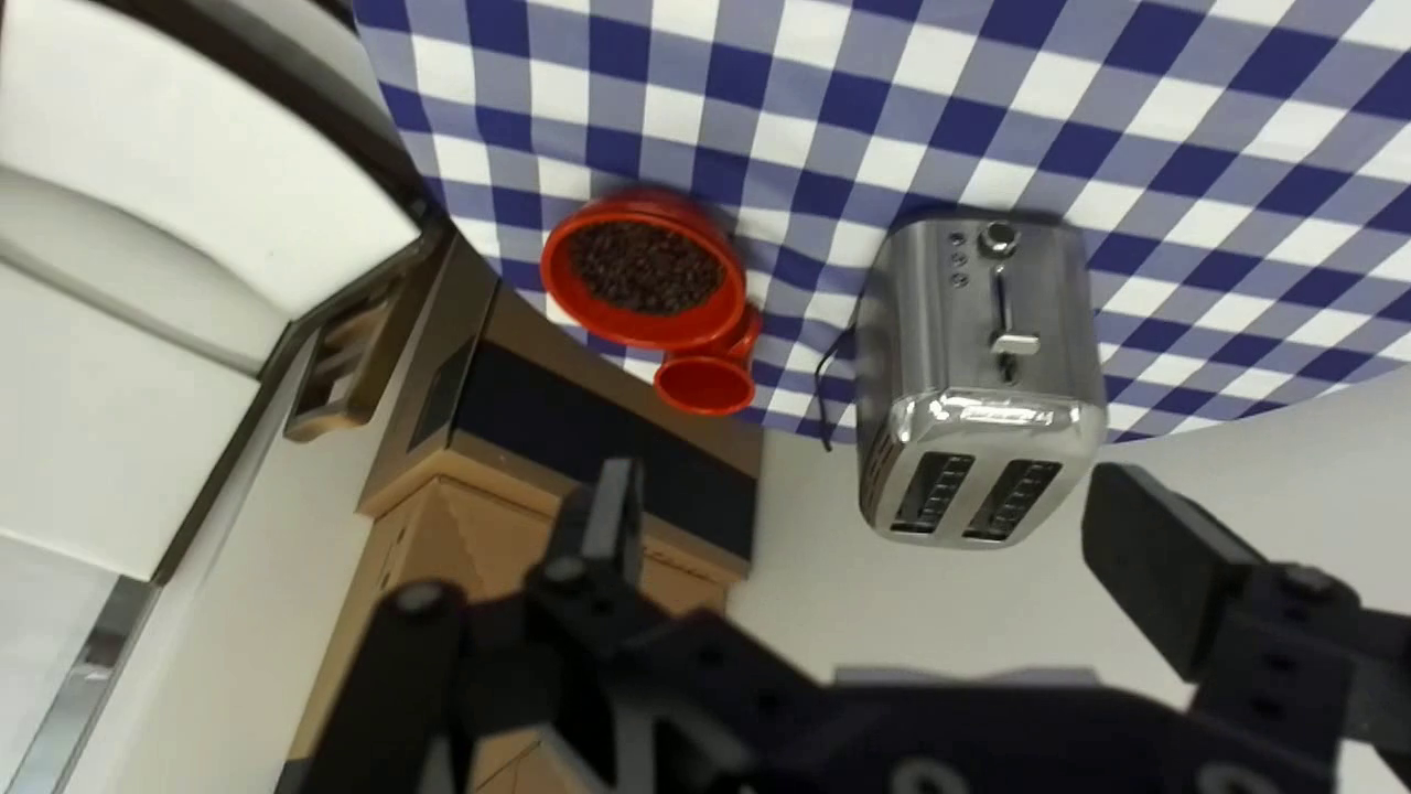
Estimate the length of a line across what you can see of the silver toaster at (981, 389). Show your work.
Physical size ≈ 26.3 cm
Opposite edges: (981, 216), (981, 548)
Apparent size = 548 − 216 = 332 px
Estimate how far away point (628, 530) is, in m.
0.13
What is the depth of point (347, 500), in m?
1.25
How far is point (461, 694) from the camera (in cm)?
9.5
